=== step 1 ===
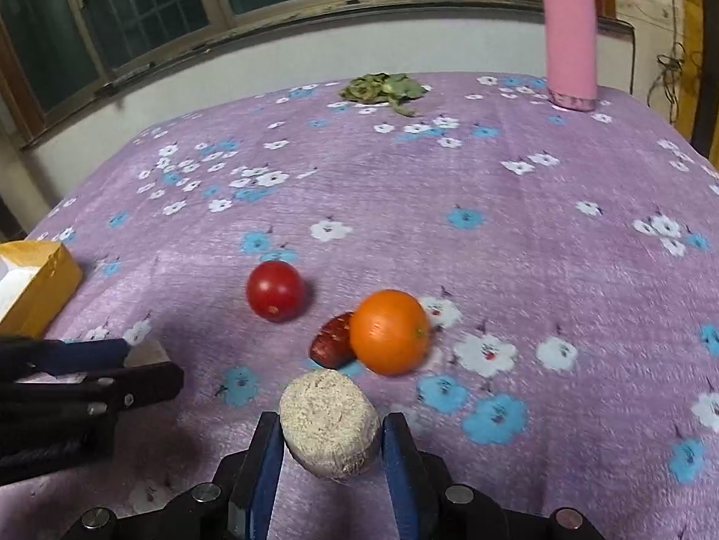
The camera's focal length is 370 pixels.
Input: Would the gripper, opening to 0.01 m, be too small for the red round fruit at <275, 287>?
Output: Yes.
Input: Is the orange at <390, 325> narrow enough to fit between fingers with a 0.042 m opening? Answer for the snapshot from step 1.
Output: Yes.
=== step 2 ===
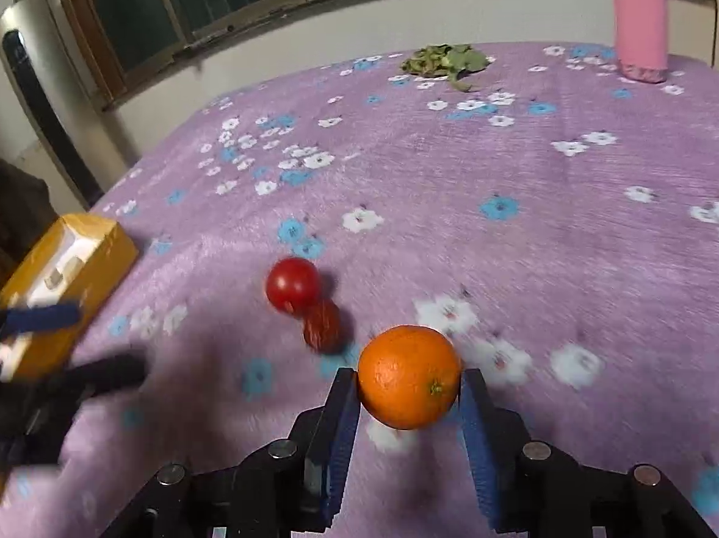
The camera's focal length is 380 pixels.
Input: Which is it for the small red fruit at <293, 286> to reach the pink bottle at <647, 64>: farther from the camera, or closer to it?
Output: farther
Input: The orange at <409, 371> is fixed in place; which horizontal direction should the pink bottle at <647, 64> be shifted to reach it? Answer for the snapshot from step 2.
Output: left
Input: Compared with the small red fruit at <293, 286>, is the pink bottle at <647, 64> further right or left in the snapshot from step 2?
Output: right
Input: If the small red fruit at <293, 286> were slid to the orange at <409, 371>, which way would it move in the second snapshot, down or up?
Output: down
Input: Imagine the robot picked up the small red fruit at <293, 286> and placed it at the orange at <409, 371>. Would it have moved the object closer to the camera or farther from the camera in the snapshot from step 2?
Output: closer
